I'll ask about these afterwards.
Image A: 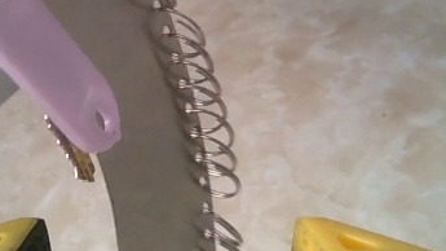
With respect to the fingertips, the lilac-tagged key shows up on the left side of the frame.
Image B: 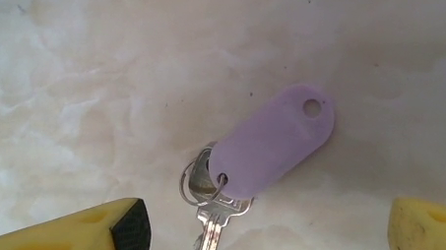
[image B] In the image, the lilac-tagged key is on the right.
